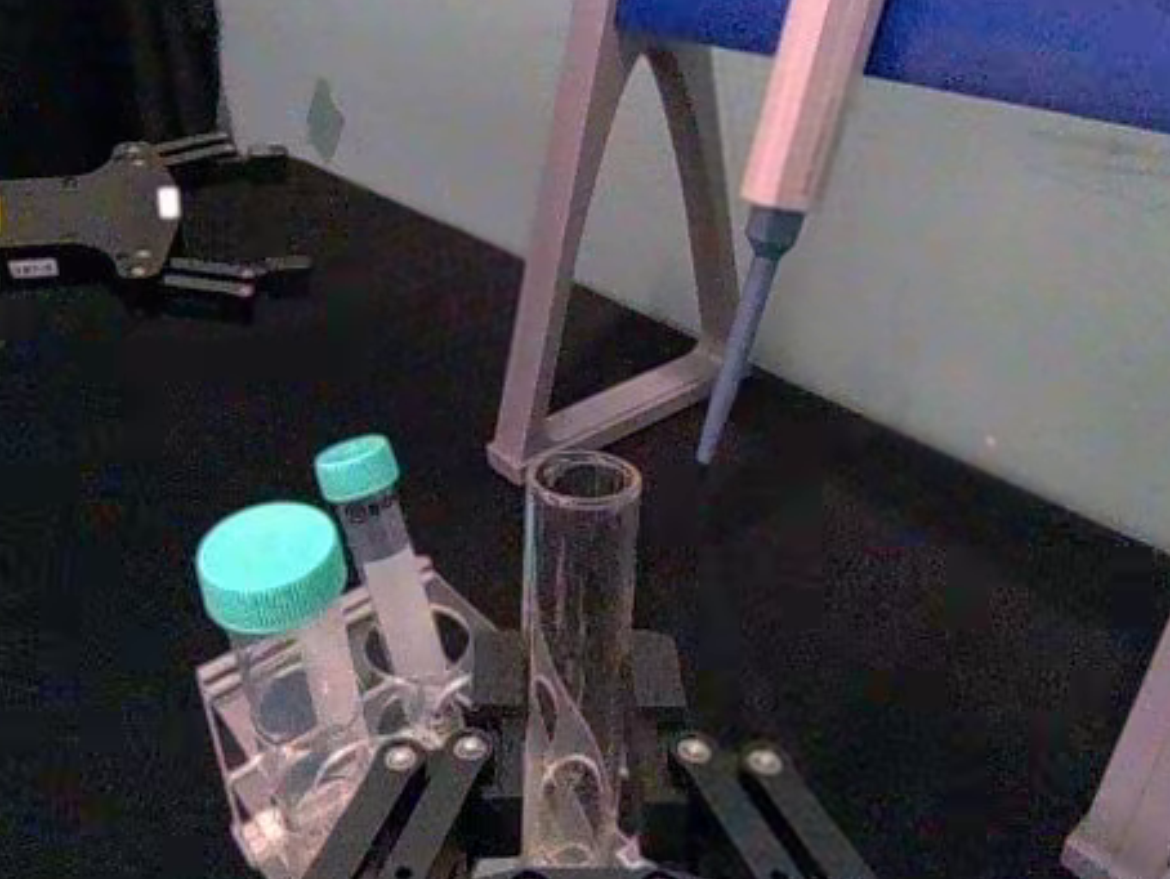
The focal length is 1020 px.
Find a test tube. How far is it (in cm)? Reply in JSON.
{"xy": [581, 547], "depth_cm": 14.1}
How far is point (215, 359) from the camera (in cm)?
60.8
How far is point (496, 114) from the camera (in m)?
0.711
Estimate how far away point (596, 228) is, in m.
0.659
